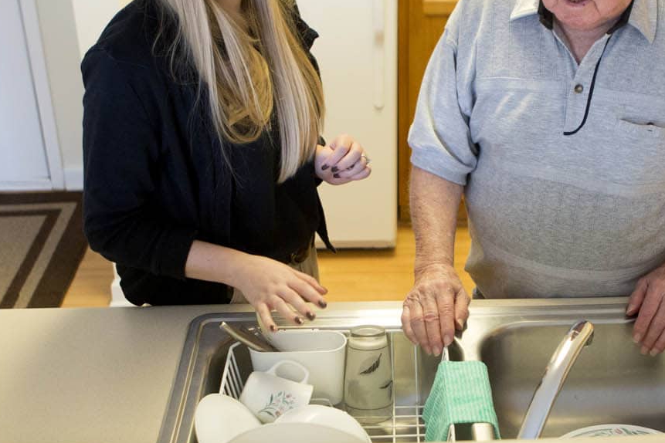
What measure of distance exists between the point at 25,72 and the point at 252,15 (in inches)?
99.1

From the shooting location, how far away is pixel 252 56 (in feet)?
4.88

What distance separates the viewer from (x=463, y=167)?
1562 mm

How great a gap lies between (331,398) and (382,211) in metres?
2.12

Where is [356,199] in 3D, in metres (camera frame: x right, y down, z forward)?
(0.09, -0.08, 3.38)

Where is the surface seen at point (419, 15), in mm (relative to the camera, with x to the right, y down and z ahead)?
(300, -699, 3247)

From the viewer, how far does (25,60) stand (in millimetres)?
3790

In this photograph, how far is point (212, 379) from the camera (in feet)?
4.31

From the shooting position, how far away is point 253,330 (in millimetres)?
1367

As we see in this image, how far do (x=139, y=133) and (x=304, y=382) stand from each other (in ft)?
1.43

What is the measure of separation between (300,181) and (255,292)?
0.32 metres

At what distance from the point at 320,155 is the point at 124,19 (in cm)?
37

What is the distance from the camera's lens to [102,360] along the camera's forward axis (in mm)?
1315

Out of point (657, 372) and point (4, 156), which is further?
point (4, 156)

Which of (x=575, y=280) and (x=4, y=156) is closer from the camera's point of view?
(x=575, y=280)

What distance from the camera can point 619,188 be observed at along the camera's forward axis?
1460mm

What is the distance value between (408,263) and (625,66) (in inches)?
81.0

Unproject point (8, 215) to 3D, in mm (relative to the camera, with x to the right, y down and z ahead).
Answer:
(-1229, -19, 3785)

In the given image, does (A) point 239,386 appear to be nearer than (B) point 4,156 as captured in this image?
Yes

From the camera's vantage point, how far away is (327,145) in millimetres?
1732

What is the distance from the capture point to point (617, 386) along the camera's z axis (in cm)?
140
